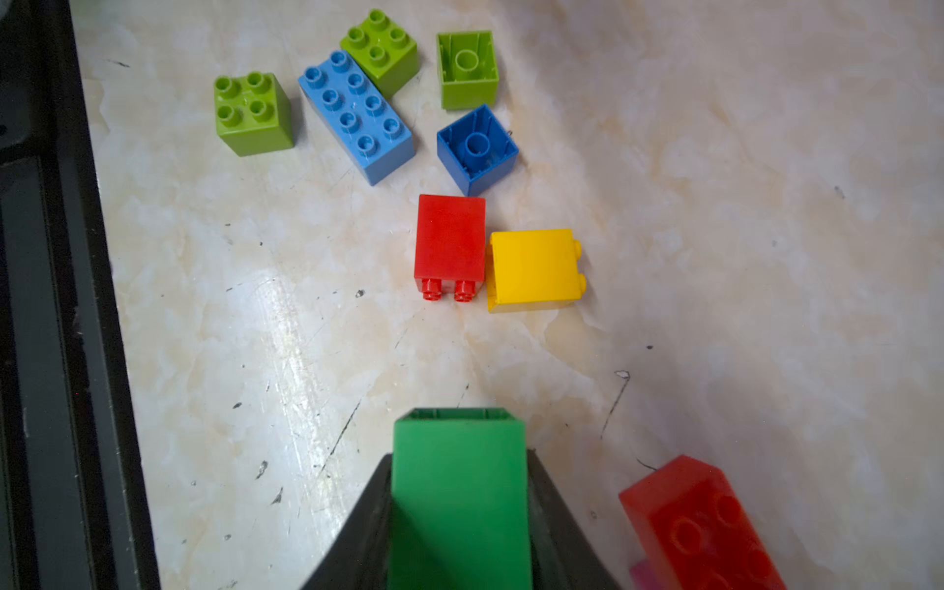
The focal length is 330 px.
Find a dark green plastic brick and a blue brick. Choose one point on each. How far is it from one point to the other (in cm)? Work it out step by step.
Dark green plastic brick: at (460, 542), depth ≈ 7.4 cm
Blue brick: at (345, 99), depth ≈ 17.8 cm
Difference in the image plane ≈ 15.9 cm
Depth difference = 17.8 - 7.4 = 10.4 cm
Straight-line distance = √(difference in the image plane² + depth difference²) = √(15.9² + 10.4²) = 19.0 cm
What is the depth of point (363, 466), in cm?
16.0
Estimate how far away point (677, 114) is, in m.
0.209
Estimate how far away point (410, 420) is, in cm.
8.1
